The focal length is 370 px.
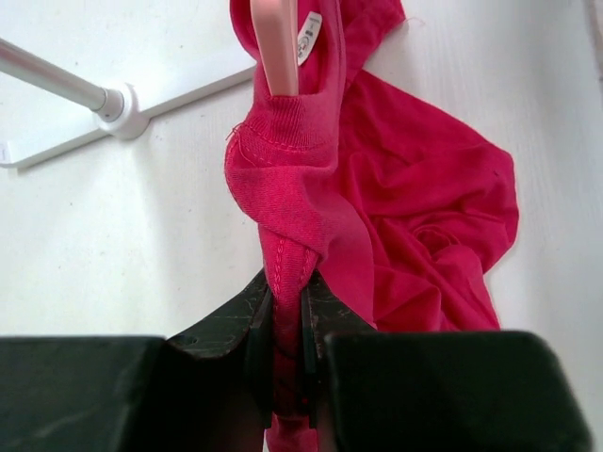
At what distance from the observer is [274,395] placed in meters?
0.113

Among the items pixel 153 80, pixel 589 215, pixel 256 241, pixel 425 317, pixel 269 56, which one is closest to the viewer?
pixel 269 56

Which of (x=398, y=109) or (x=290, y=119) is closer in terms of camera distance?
(x=290, y=119)

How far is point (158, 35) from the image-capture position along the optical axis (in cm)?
41.2

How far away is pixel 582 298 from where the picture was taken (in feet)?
0.871

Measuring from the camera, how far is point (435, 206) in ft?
0.903

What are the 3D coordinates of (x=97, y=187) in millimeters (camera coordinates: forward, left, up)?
(422, 238, 50)

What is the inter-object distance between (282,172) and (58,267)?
16.98 inches

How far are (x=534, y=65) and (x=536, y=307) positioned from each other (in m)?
0.189

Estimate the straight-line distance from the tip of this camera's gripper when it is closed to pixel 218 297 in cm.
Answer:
23.1

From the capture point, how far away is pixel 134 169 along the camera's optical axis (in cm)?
40.7

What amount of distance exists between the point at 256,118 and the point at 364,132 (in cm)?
21.5

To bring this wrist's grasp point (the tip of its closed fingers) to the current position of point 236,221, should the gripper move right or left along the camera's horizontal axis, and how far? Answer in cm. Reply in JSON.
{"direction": "left", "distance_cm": 6.0}

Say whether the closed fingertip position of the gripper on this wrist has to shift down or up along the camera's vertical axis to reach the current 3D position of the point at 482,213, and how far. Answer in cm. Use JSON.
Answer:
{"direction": "up", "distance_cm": 2.9}

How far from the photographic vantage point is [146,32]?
0.418m

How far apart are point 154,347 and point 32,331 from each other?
0.516 metres

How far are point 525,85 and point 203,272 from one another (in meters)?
0.328

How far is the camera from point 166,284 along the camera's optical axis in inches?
15.03

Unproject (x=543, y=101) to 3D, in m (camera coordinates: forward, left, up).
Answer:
(0.284, -0.186, 0.101)

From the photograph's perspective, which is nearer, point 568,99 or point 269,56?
point 269,56

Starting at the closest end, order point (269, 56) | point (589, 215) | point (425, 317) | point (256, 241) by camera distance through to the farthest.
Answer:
point (269, 56) → point (425, 317) → point (589, 215) → point (256, 241)

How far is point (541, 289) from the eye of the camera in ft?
0.899

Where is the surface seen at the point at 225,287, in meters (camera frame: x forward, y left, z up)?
(0.359, 0.077, -0.055)

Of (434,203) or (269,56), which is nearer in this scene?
(269,56)

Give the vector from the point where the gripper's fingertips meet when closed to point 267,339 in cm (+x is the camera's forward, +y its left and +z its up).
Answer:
(-4.7, 0.4, -1.4)

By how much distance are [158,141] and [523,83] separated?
1.151 ft

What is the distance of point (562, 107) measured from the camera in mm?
279
